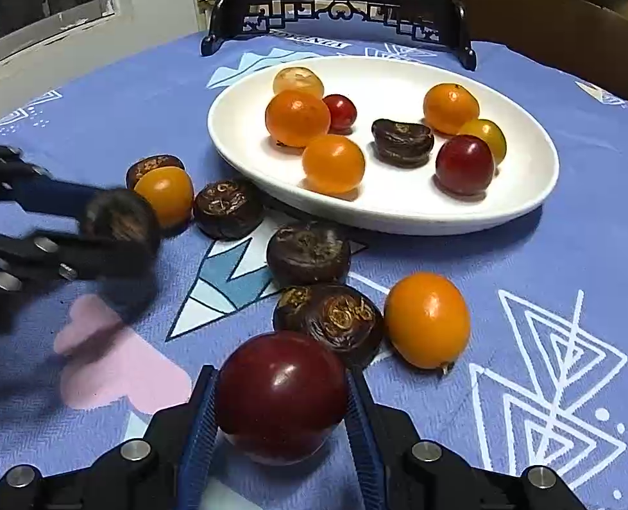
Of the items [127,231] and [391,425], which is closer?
[391,425]

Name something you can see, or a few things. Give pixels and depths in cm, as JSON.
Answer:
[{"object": "red plum", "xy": [282, 405], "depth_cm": 9.8}]

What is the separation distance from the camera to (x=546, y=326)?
0.583 ft

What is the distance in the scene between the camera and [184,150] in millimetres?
296

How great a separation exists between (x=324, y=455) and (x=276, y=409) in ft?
0.17

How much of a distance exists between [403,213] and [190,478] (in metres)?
0.14

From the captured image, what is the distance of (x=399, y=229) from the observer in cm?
19.4

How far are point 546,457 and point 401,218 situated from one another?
12.7cm

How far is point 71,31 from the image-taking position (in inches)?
40.61

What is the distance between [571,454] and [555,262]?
12.0cm

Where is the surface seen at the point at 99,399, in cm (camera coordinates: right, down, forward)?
(-9.2, 6.2, 14.4)

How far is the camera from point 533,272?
0.20 m

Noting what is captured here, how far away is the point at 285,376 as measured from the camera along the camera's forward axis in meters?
0.10

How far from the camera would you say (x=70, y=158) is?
11.61 inches

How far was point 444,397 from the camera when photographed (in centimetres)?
15.2

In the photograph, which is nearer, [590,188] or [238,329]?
[238,329]

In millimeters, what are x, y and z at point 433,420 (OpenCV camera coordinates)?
(49, 66, 145)

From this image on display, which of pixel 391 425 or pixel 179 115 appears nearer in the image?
pixel 391 425
